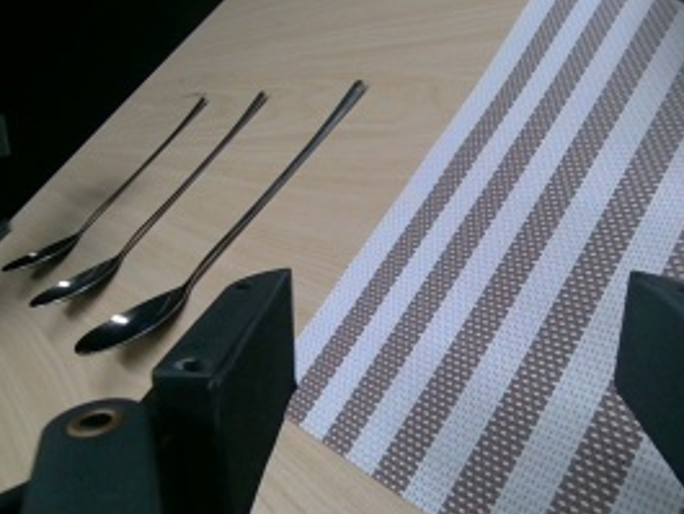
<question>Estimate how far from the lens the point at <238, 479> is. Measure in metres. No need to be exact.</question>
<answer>0.07</answer>
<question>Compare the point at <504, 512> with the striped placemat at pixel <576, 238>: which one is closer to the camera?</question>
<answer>point at <504, 512></answer>
